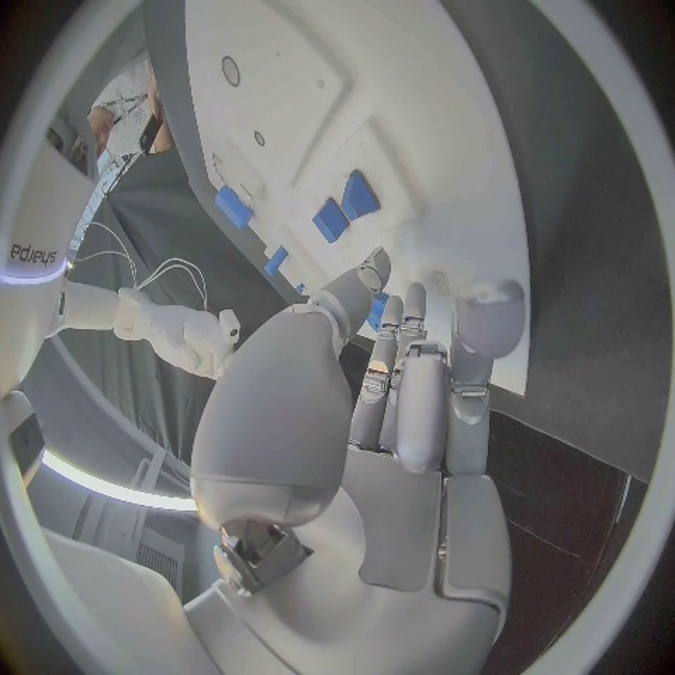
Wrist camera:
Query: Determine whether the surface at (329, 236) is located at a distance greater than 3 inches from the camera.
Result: Yes
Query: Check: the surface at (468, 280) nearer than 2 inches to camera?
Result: No
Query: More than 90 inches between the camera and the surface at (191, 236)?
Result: No
